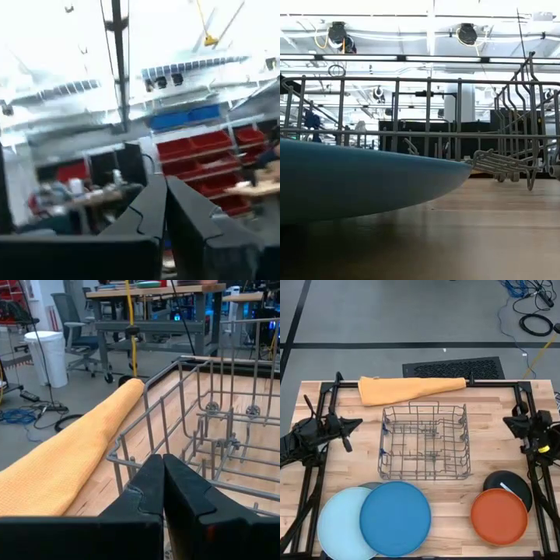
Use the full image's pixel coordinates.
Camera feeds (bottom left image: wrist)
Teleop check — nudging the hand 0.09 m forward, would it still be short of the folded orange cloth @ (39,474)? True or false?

True

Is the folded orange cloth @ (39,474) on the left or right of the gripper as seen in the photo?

Left

